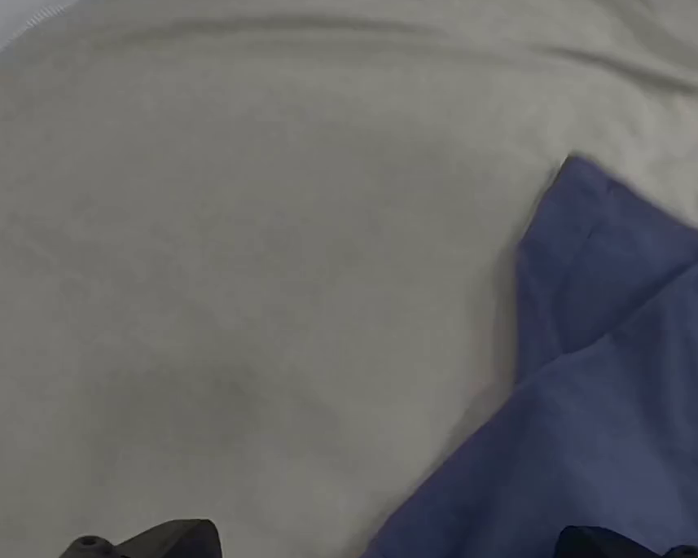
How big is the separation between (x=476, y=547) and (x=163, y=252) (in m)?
0.165

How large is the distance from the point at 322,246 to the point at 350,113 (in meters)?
0.097

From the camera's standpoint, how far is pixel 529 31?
0.322 metres

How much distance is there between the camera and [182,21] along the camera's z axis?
1.115ft

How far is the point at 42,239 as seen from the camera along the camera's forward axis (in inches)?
7.83

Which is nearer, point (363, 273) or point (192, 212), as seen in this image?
point (363, 273)

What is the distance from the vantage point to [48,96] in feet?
0.966

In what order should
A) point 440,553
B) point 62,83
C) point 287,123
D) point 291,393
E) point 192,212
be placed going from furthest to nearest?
point 62,83 → point 287,123 → point 192,212 → point 291,393 → point 440,553

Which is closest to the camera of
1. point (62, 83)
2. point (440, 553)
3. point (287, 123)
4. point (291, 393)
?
point (440, 553)

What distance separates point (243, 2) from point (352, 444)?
400 mm

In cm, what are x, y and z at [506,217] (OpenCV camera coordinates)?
(6.9, -2.8, 19.5)

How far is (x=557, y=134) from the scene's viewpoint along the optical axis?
23.5cm

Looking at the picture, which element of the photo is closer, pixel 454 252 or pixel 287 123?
pixel 454 252

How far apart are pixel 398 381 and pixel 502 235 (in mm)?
82

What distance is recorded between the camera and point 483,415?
14.1cm

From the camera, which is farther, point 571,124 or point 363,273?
point 571,124

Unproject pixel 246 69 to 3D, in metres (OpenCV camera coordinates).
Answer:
(-0.068, -0.136, 0.279)

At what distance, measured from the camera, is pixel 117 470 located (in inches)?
5.20

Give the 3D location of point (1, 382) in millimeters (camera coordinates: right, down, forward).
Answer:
(-144, 37, 153)

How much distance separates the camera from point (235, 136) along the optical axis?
0.235 metres

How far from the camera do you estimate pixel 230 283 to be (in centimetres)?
17.6

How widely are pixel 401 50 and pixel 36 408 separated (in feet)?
0.947

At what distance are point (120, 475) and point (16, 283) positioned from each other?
0.381 ft
